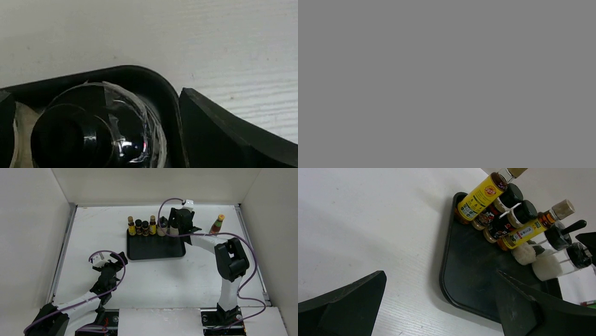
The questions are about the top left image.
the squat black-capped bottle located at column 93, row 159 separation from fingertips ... 0.033 meters.
